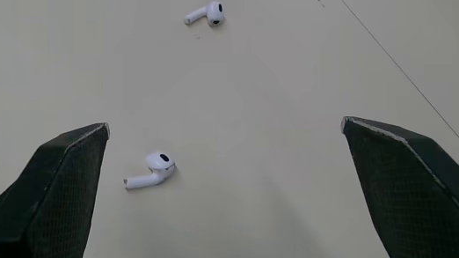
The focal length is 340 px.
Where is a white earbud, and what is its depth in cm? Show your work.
Pixel: (162, 166)
Opposite edges: (136, 188), (167, 157)
Size in pixels = sqrt((167 - 136)^2 + (188 - 157)^2) = 44 px
Physical size ≈ 2.4 cm
Depth = focal length * physical size / size in pixels = 340 * 2.4 / 44 = 18.5 cm
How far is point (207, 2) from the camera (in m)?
0.27
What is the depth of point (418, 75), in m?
0.28
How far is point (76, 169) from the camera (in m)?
0.08
